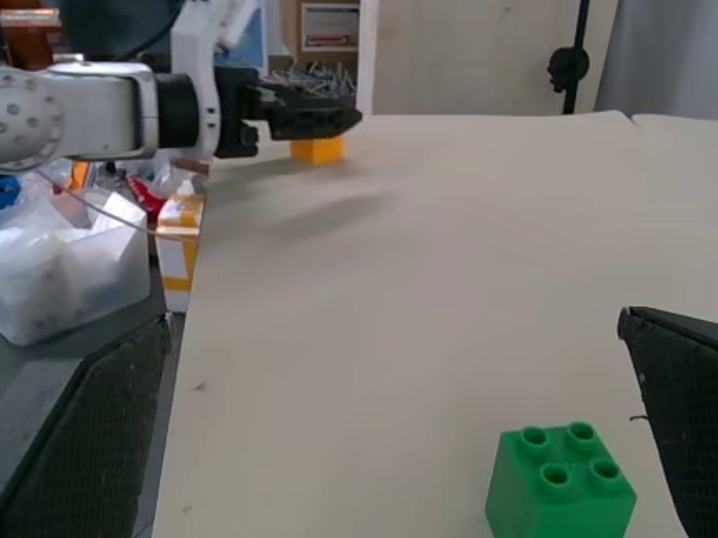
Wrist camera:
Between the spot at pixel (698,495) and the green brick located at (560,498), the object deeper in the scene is the green brick located at (560,498).
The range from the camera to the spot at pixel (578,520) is 7.3 in.
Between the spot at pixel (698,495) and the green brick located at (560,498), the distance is 4.3 in.
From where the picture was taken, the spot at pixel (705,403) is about 3.1 in away.
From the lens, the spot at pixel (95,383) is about 3.0 in away.
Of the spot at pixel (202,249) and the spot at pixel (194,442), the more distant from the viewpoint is the spot at pixel (202,249).
